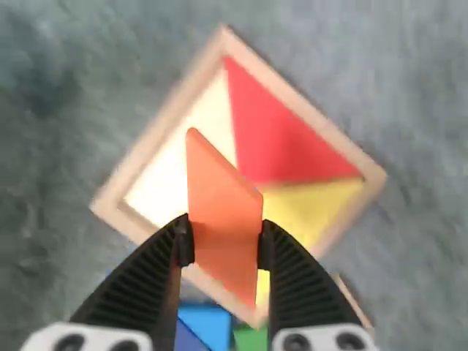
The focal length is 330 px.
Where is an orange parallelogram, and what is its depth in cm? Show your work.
Pixel: (223, 208)
Opposite edges: (188, 216), (261, 219)
Span in the image = sqrt((261 - 188)^2 + (219 - 216)^2) = 73 px
Physical span: about 2.8 cm
Depth = focal length * physical span / span in the image = 330 * 2.8 / 73 = 12.7 cm
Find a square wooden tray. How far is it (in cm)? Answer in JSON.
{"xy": [157, 133], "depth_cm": 17.8}
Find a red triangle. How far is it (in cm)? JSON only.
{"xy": [281, 140], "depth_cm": 18.0}
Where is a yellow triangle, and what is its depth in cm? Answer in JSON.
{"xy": [314, 208], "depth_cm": 19.3}
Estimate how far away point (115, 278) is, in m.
0.090
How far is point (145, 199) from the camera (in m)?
0.193
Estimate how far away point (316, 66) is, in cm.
18.3
